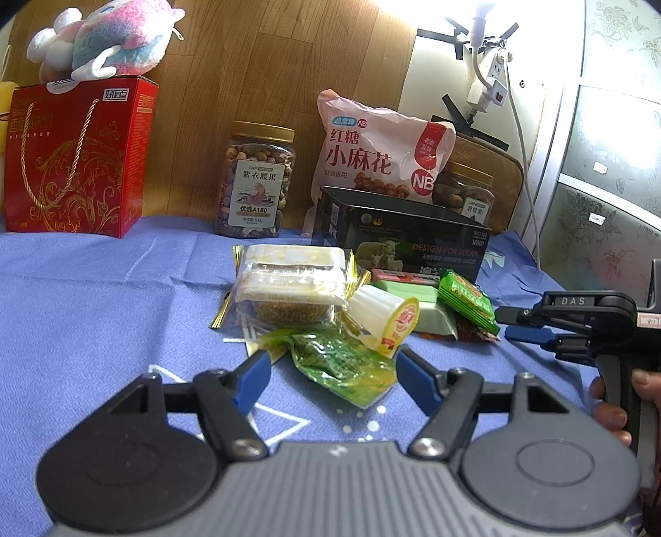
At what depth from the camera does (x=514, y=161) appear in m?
0.592

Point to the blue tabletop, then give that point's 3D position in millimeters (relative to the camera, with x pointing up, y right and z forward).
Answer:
[103,298], at (-11, -185, 191)

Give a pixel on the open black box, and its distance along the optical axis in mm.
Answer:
(405,240), 322 mm

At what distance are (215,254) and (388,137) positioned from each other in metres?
0.306

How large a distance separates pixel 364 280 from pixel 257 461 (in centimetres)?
23.8

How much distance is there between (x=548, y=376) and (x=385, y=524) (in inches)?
11.34

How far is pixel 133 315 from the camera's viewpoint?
18.7cm

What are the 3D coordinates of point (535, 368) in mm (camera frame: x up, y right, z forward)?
(-83, 193, 249)

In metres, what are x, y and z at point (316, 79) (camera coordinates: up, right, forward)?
(0.317, -0.035, 0.402)

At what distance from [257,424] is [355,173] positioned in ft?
1.230

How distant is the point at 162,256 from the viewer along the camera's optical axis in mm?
277

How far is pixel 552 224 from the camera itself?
0.593m

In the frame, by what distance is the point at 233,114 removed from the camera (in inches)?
15.46

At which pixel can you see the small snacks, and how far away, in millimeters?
(351, 306), 234 millimeters

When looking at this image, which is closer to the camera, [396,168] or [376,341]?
[376,341]

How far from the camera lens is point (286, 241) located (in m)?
0.415

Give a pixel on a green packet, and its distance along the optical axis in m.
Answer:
[343, 364], 0.192 m

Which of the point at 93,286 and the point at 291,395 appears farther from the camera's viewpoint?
the point at 93,286

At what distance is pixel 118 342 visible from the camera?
16.0 centimetres

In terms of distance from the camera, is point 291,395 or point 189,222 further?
point 189,222

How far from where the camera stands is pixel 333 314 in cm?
22.5
